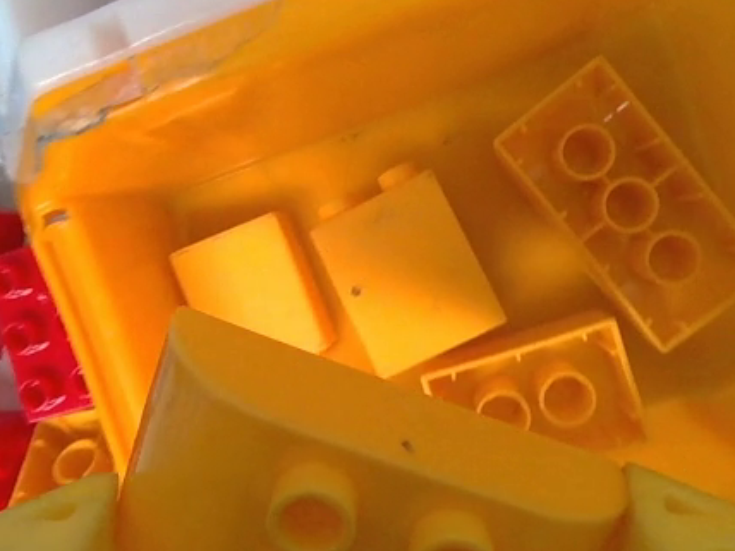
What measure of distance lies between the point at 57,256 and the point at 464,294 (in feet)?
0.315

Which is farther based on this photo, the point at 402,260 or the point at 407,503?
the point at 402,260

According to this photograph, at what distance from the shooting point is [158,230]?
7.23 inches

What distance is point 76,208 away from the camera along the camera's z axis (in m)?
0.153

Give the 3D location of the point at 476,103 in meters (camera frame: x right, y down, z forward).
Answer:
(0.029, -0.046, 0.181)

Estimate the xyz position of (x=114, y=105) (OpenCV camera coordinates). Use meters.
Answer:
(-0.043, -0.029, 0.114)

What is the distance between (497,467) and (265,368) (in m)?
0.030

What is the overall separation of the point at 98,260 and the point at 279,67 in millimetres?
70

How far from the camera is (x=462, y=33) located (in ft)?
0.427

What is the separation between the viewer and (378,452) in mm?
75

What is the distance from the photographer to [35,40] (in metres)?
0.117

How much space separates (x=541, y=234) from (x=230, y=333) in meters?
0.117

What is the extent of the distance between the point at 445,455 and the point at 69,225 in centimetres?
11.2

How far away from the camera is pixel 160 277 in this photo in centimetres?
17.7

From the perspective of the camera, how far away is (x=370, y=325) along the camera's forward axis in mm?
155

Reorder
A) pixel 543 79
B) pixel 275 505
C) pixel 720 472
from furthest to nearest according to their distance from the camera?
pixel 543 79 → pixel 720 472 → pixel 275 505

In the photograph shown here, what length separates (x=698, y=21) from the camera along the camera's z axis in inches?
6.01

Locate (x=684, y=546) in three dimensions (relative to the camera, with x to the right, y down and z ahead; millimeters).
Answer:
(33, 28, 71)

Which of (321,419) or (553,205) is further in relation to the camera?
(553,205)

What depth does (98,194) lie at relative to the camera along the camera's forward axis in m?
0.160

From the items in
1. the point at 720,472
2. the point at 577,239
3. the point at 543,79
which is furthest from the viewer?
the point at 543,79

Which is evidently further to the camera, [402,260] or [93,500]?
[402,260]
